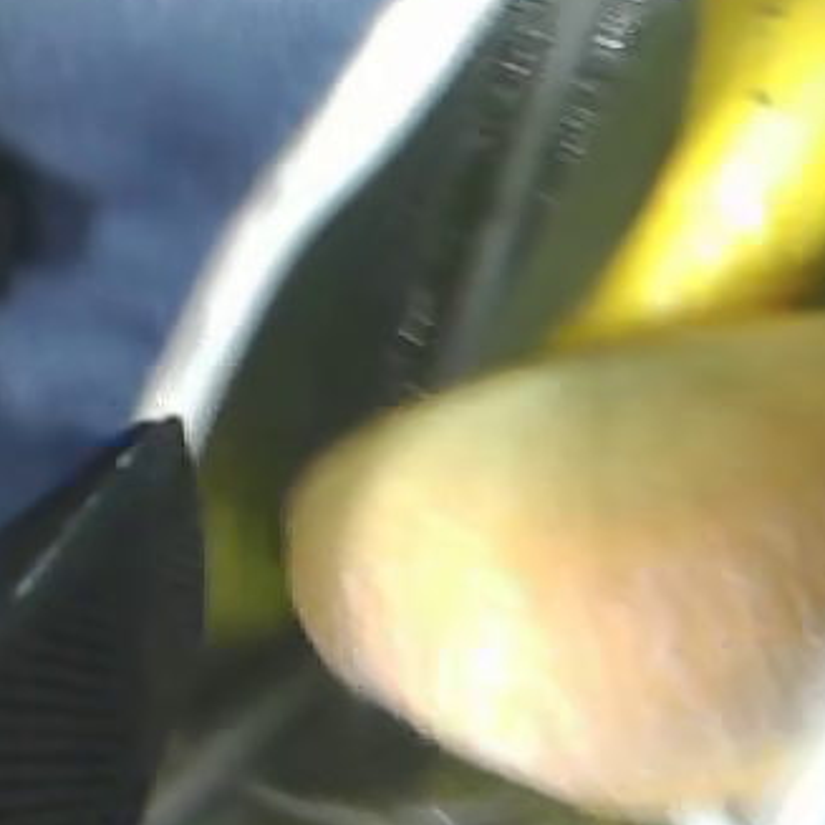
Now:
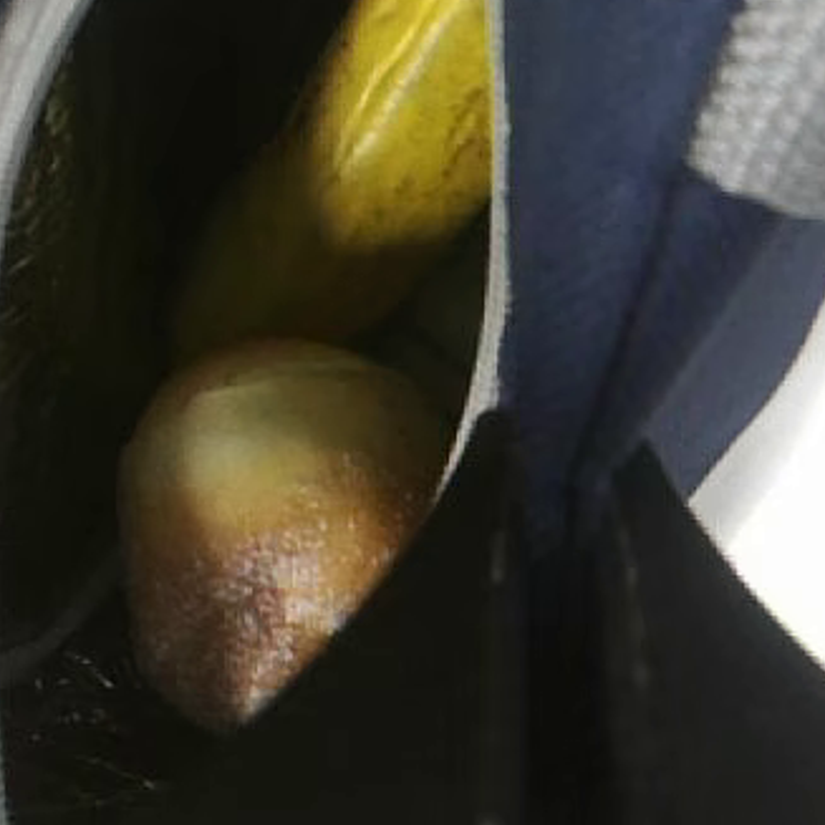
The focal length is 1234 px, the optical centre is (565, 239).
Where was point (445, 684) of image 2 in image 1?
on the gripper
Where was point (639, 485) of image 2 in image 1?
on the gripper
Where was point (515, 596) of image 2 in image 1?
on the gripper
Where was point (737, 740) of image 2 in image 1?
on the gripper
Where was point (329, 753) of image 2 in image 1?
on the gripper
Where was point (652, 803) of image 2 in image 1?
on the gripper
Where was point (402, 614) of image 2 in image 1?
on the gripper
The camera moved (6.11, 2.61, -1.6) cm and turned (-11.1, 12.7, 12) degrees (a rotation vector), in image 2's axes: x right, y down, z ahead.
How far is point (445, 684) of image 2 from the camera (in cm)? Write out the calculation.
Match in image 1: it moves with the camera, so can't triangulate
Estimated depth ≈ 7.4 cm
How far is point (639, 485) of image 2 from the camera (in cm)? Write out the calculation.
Match in image 1: it moves with the camera, so can't triangulate
Estimated depth ≈ 10.0 cm
